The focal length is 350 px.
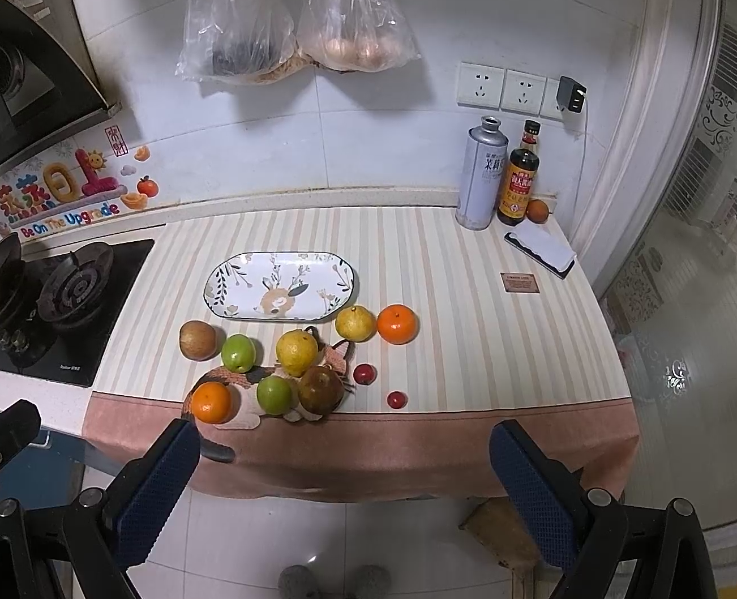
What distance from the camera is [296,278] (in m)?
0.64

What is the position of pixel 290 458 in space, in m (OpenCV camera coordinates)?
(-0.106, 0.219, 0.440)

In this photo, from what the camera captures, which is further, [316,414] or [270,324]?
[270,324]

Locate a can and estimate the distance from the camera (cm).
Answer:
(484, 181), 63.2 cm

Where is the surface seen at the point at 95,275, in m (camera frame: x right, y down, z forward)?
(-0.637, -0.069, 0.640)

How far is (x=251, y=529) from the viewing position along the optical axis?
979 mm

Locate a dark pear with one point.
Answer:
[320,389]

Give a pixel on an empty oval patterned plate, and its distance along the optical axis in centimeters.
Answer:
(280, 287), 62.4 centimeters

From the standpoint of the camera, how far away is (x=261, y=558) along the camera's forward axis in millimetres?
915

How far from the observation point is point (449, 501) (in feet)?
3.48

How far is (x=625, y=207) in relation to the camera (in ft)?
1.92

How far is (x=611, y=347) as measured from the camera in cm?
54.1

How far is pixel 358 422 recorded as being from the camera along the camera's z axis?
18.69 inches

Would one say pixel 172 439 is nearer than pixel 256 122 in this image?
Yes

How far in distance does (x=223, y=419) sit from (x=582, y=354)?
1.974 ft

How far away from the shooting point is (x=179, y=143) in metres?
0.62

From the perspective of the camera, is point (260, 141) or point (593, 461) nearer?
point (593, 461)

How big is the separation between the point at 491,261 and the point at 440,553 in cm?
96.5

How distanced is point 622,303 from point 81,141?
1.34 meters

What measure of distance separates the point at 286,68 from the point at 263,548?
134.6 centimetres
